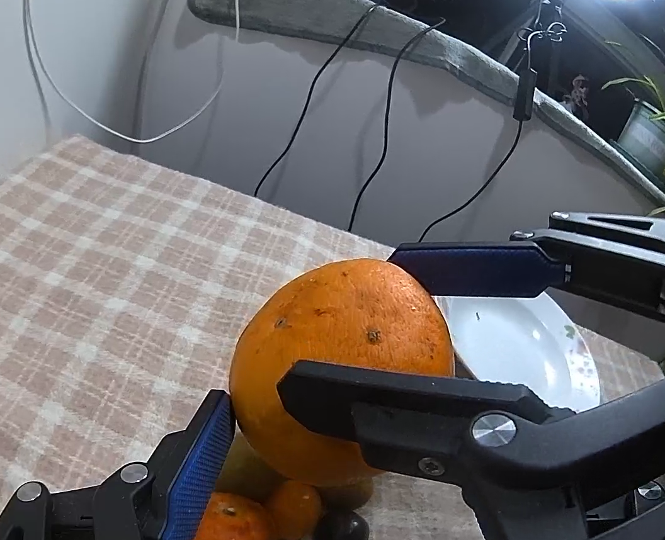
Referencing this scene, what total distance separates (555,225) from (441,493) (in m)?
0.154

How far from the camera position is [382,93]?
1.400 ft

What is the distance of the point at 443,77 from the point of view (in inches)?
15.90

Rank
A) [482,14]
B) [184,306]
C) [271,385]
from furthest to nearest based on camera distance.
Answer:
1. [482,14]
2. [184,306]
3. [271,385]

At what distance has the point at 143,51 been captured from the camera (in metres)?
0.393

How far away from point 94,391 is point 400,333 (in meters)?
0.152

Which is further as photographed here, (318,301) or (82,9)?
(82,9)

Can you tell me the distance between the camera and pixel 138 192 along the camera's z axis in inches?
10.90

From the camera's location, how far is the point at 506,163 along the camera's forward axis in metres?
0.464

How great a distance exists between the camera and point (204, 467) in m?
0.083

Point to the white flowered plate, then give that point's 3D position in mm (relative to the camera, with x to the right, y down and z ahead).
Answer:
[524, 348], at (170, 68, 307)

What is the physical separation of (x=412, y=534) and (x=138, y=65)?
21.52 inches

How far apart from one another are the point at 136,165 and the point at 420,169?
343 mm

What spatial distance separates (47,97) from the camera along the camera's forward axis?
254 mm

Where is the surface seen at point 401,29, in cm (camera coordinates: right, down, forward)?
(7.5, -27.1, 36.9)

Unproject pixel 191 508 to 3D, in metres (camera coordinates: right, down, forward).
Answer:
(-0.033, 0.054, 0.072)

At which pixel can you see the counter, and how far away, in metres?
[33,304], 0.172 metres

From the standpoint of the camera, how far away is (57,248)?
20.8 cm

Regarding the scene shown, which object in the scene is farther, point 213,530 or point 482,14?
point 482,14
